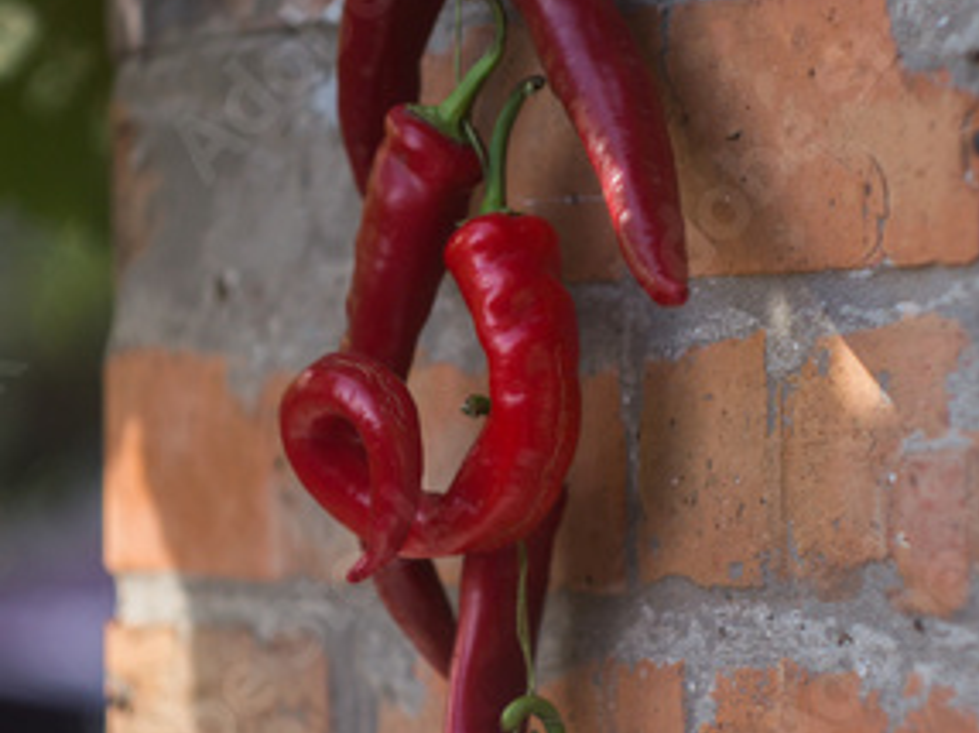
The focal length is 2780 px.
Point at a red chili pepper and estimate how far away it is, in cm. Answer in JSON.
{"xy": [569, 39], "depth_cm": 64.4}
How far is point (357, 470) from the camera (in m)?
0.66
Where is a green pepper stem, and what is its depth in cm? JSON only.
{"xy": [474, 77], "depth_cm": 66.6}
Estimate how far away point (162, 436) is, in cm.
78.3
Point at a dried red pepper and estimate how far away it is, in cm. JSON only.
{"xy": [409, 286], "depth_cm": 67.7}
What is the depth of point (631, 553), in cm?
68.0
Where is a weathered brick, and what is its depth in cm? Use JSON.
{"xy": [785, 453], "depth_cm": 65.2}
